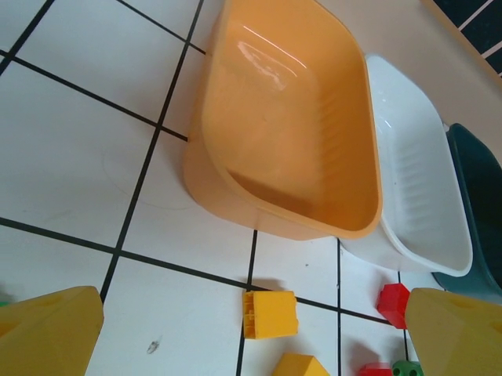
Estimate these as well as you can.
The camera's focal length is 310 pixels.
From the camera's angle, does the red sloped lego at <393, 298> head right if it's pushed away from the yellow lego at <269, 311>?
yes
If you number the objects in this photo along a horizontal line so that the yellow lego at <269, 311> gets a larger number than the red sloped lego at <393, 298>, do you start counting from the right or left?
right
